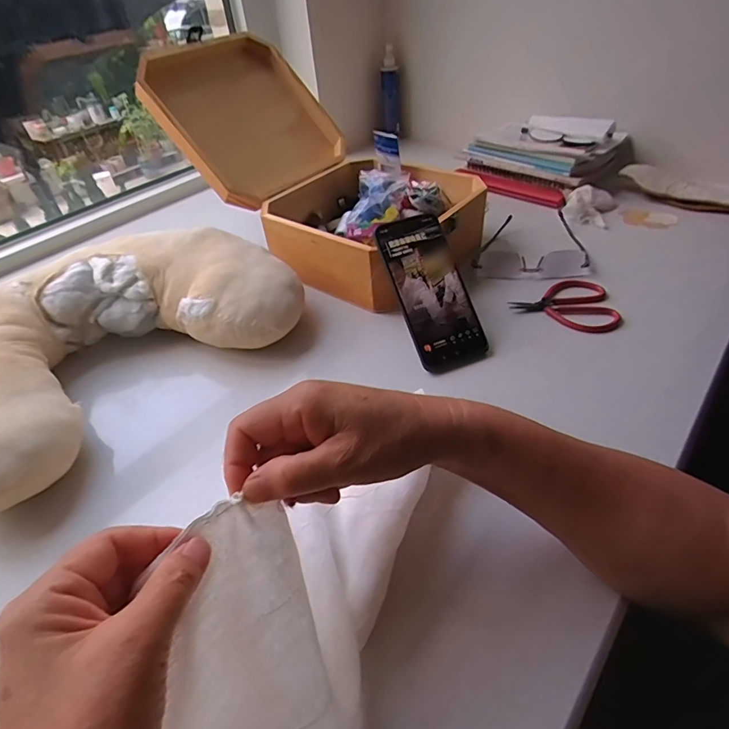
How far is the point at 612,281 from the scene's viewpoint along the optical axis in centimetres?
82.2

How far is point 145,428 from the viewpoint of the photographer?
0.565 metres

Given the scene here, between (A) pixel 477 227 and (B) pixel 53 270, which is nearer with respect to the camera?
(B) pixel 53 270

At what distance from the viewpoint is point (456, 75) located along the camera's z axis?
906mm

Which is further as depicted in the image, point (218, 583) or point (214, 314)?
point (214, 314)

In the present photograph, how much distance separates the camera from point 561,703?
25.5cm

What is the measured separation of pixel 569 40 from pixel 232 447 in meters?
0.700

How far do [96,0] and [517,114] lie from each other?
1.442 metres

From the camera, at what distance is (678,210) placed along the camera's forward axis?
70.5cm

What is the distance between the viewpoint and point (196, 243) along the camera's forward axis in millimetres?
533

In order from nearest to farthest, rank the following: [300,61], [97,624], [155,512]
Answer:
[97,624] → [155,512] → [300,61]

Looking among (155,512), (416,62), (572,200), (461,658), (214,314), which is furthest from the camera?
(416,62)

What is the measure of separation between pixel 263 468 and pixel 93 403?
41.6cm

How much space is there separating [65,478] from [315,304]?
1.029 feet

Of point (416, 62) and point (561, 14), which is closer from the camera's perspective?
point (561, 14)

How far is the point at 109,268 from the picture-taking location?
1.663ft

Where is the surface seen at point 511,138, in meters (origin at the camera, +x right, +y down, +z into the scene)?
(0.261, -0.401, 0.806)

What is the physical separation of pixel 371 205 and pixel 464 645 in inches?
21.68

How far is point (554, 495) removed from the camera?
0.888 ft

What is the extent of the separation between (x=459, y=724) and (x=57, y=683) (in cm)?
20.6

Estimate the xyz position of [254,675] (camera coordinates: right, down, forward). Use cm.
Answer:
(-5.7, 15.9, 22.4)

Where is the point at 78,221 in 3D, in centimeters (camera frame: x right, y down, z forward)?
(-49.6, -24.8, 76.6)

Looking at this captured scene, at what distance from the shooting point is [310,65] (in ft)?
2.823
